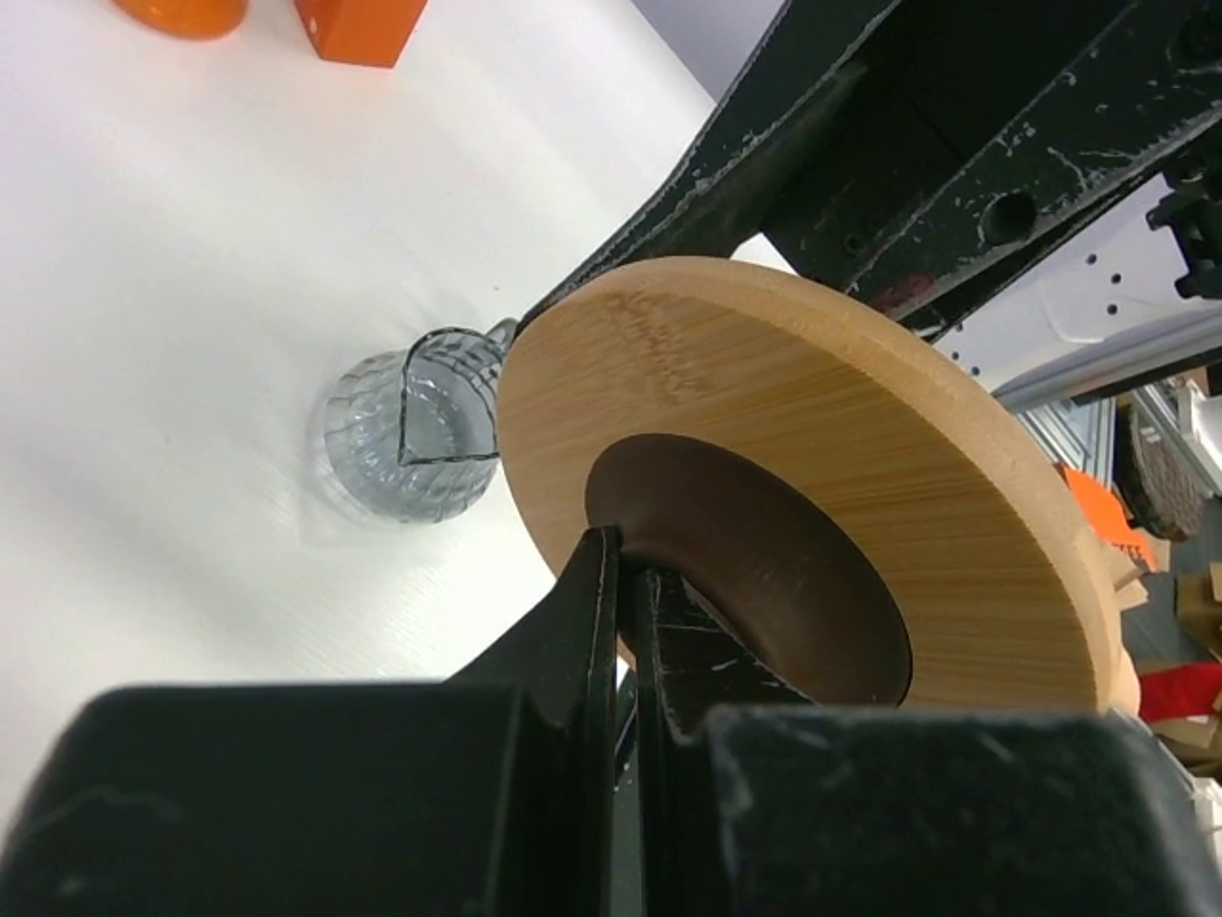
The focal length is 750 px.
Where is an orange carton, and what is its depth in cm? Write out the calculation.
Position in the image: (367, 33)
Edges: (308, 33), (409, 33)
Size in the image = 409 − 308 = 101 px
Actual size ≈ 6.8 cm
Depth = focal length × actual size / size in the image = 750 × 6.8 / 101 = 50.5 cm
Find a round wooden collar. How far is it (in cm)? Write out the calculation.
Position in the image: (749, 362)
Edges: (516, 343), (1118, 638)
Size in the image = √((1118 − 516)² + (638 − 343)²) = 670 px
Actual size ≈ 9.6 cm
Depth = focal length × actual size / size in the image = 750 × 9.6 / 670 = 10.7 cm
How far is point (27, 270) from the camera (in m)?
0.377
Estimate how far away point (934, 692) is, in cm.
11.5
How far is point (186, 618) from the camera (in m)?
0.375
